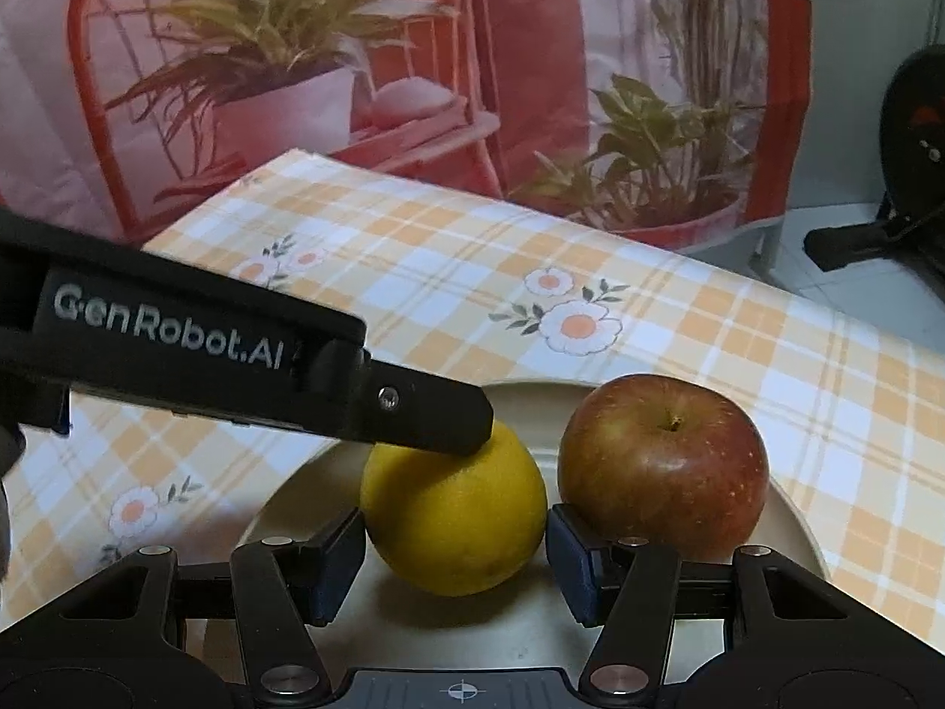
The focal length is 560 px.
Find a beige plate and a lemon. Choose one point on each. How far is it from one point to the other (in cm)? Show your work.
Beige plate: at (520, 623), depth: about 17.1 cm
Lemon: at (454, 524), depth: about 12.6 cm
Offset in the image plane: about 5.1 cm
Depth offset = 17.1 - 12.6 = 4.5 cm
Total distance = sqrt(offset in the image plane^2 + depth offset^2) = sqrt(5.1^2 + 4.5^2) = 6.8 cm
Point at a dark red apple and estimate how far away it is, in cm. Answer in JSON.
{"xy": [662, 461], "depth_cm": 14.3}
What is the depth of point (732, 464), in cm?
13.9
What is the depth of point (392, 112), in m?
0.528
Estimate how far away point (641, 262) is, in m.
0.302
